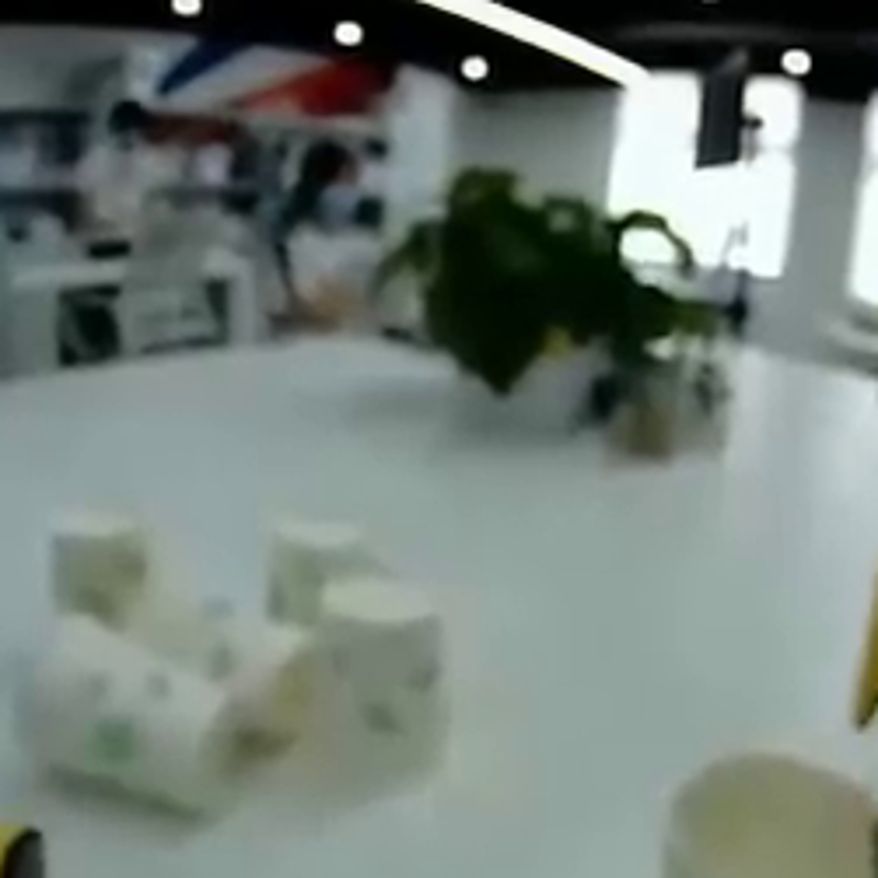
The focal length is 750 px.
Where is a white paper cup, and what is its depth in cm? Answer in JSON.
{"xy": [313, 557], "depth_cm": 35.1}
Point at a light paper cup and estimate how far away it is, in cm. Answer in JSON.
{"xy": [376, 634], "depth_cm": 29.1}
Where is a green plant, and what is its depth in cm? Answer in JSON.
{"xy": [522, 278], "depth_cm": 72.9}
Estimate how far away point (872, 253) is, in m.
4.35
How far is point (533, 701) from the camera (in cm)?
38.6
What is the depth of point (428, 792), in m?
0.32
